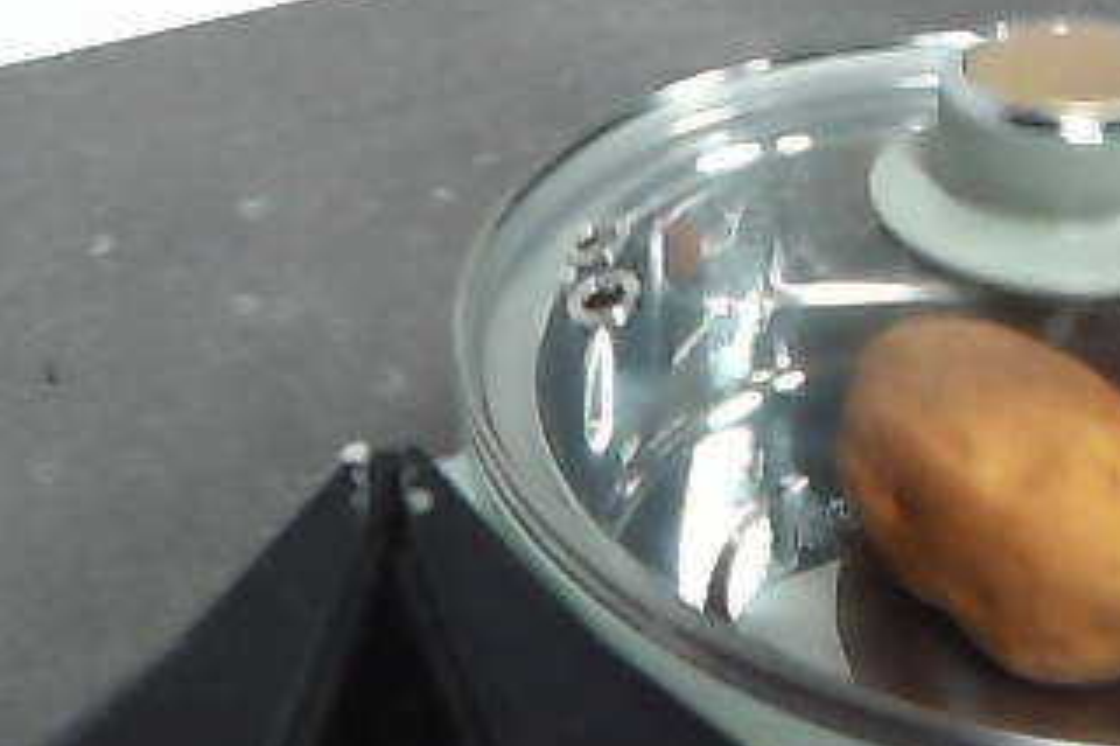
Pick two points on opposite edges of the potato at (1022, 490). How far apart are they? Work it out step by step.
Actual span: about 6.3 cm
Edges: (930, 604), (1109, 384)
Span in pixels = sqrt((1109 - 930)^2 + (604 - 384)^2) = 284 px
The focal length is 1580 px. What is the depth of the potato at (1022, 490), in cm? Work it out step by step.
Distance from the camera = focal length * actual span / span in pixels = 1580 * 6.3 / 284 = 35.0 cm
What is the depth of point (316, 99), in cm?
74.3
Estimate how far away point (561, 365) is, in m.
0.348
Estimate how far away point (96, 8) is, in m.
0.818
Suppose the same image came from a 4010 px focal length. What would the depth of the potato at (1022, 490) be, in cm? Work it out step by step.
Distance from the camera = focal length * actual span / span in pixels = 4010 * 6.3 / 284 = 89.0 cm
